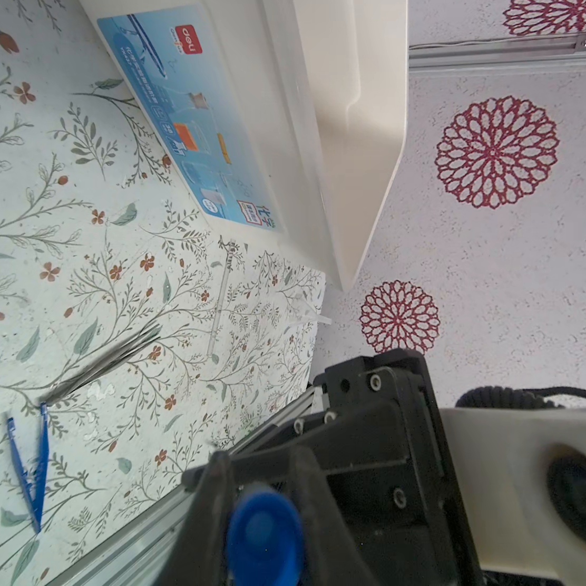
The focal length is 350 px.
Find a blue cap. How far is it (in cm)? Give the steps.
Position in the image: (262, 534)
Edge pixels: (227, 534), (302, 534)
Size in the image = 302 - 227 = 75 px
Actual size: about 1.4 cm
Distance from the camera = focal length * actual size / size in the image = 350 * 1.4 / 75 = 6.5 cm
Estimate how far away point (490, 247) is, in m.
0.71
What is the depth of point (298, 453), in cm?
8.8
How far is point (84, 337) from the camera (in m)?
0.30
